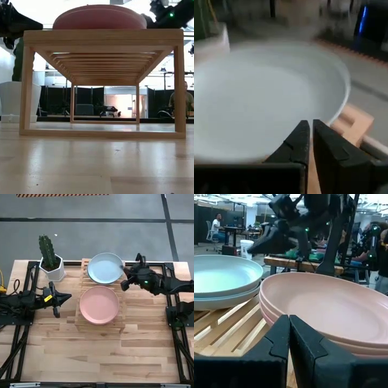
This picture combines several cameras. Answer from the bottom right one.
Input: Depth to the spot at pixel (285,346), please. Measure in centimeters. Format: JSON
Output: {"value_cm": 6.5}
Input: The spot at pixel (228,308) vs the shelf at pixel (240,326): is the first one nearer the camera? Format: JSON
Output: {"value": false}
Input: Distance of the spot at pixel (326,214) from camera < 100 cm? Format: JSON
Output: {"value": true}
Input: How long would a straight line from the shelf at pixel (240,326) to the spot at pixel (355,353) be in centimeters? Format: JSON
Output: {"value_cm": 14.3}
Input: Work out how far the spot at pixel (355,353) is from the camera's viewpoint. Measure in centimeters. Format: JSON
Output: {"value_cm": 15.4}
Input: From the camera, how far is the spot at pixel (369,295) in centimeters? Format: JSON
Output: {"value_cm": 28.9}
